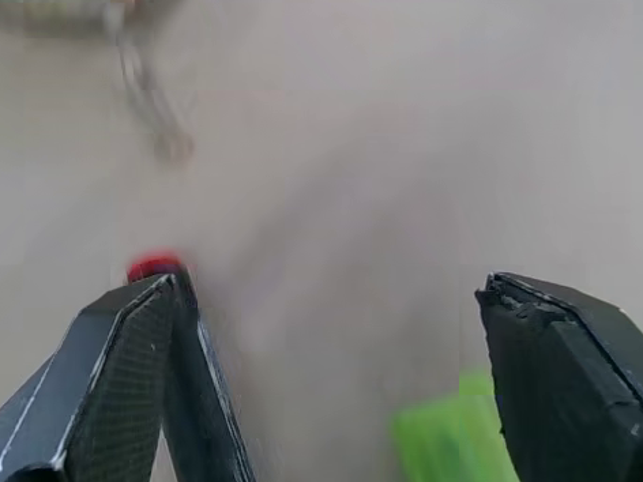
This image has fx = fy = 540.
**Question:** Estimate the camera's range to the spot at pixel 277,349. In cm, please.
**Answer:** About 14.3 centimetres

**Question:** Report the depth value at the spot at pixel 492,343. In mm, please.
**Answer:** About 100 millimetres

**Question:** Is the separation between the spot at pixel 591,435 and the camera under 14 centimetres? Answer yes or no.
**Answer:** Yes

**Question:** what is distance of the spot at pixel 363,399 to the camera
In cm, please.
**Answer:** About 13.7 centimetres

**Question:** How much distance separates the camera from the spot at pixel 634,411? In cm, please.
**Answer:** About 6.4 centimetres

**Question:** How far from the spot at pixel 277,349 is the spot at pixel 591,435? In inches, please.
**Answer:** About 3.5 inches

